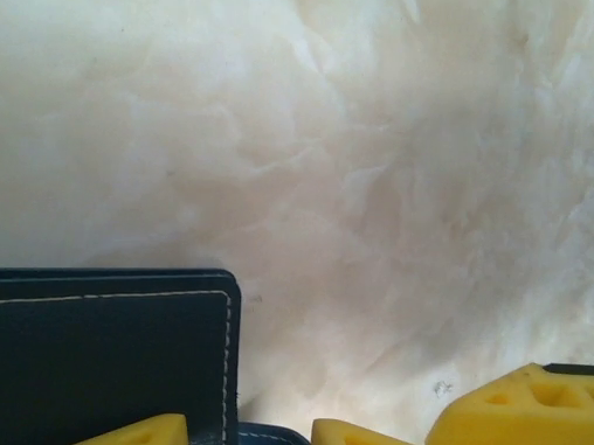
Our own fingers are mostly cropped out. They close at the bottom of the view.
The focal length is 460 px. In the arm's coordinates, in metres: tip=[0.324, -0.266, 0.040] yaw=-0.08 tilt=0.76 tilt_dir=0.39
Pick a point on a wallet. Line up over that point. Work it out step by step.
Wallet: at (9, 366)
Going straight down, the gripper lands at: (217, 420)
Gap right in the image ≈ -0.040 m
Gap up in the image ≈ 0.020 m
Image right, in the arm's axes = (cos(yaw), sin(yaw)) = (cos(-0.08), sin(-0.08)) = (0.997, -0.080)
Image up, in the arm's axes = (-sin(yaw), cos(yaw)) = (0.080, 0.997)
Move = gap right * image right + gap up * image up = -0.040 * (0.997, -0.080) + 0.020 * (0.080, 0.997) = (-0.038, 0.023) m
New position = tip + move = (0.324, -0.266) + (-0.038, 0.023) = (0.286, -0.243) m
Distance to move = sqrt((-0.038)^2 + 0.023^2) = 0.044 m
Lined up before the move (within 0.02 m)? 0.044 >= 0.02, so no
